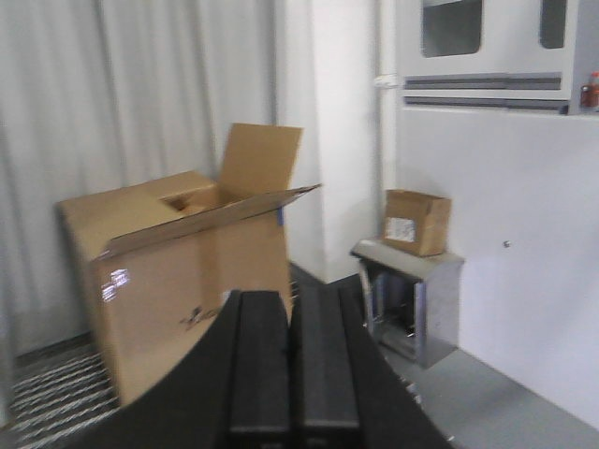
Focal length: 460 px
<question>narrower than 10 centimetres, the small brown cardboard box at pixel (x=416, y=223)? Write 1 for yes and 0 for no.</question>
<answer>0</answer>
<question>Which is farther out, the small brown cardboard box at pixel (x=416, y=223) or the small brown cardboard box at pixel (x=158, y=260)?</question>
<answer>the small brown cardboard box at pixel (x=416, y=223)</answer>
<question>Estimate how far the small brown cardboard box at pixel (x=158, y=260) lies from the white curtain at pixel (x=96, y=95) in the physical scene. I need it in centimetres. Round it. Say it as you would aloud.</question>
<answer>seventy-four centimetres</answer>
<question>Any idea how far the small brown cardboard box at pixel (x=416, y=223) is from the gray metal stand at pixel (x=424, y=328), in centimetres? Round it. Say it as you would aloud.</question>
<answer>thirty-five centimetres</answer>
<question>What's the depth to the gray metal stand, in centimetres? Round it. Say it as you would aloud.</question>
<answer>one hundred fifty-five centimetres</answer>
